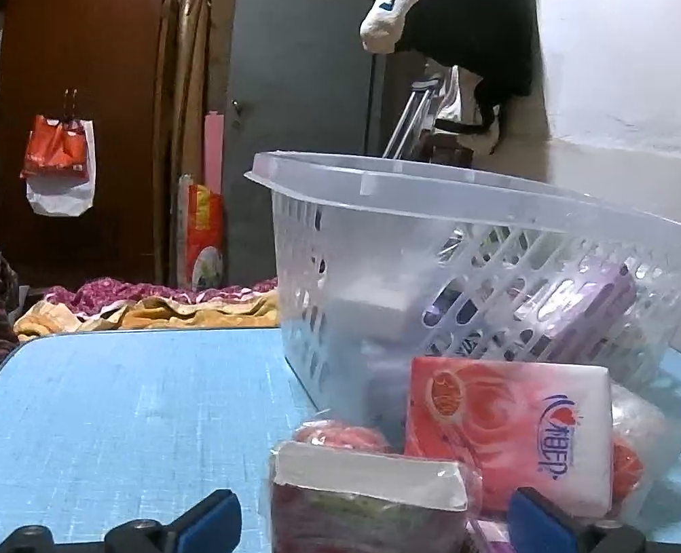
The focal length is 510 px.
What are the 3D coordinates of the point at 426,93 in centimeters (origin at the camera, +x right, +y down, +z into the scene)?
(30.3, -69.6, 179.2)

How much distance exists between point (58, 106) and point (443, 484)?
241.4cm

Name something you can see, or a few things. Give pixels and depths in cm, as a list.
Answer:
- red box [366,529]: 13.4 cm

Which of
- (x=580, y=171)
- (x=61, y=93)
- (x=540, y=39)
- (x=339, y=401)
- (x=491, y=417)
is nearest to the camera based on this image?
(x=491, y=417)

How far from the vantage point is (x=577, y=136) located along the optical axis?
3.678 feet

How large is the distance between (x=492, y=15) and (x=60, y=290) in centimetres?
131.5

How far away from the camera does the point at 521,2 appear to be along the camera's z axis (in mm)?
1223

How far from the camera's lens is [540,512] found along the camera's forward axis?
0.113 meters

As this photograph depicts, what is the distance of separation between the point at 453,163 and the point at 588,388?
1.548m

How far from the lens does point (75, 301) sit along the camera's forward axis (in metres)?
1.098

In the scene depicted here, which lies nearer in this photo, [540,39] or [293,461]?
[293,461]

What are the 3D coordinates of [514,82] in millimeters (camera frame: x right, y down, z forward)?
(457, -551, 1261)

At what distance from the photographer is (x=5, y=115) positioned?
1899 mm

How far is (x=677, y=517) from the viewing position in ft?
0.614

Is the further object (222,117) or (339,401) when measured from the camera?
(222,117)

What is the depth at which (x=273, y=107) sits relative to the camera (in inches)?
100.37

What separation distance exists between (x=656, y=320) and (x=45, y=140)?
7.668ft

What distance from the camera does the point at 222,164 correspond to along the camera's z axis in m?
2.565
